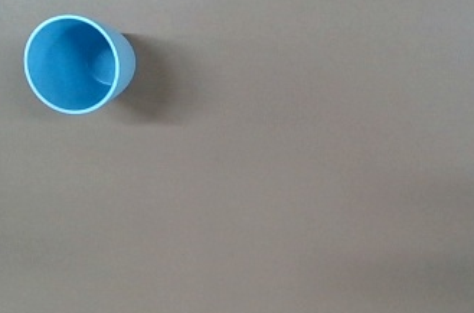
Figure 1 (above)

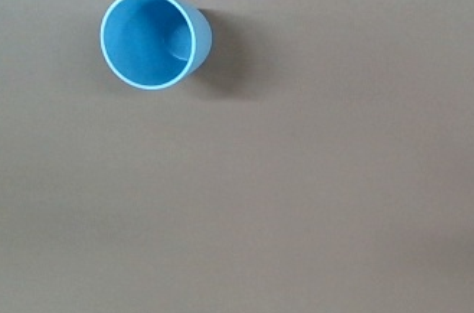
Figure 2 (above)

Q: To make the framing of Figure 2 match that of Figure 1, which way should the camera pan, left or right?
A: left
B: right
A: B
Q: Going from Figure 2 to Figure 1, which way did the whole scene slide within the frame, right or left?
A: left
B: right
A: A
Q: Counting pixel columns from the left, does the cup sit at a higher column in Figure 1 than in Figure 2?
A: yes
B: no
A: B
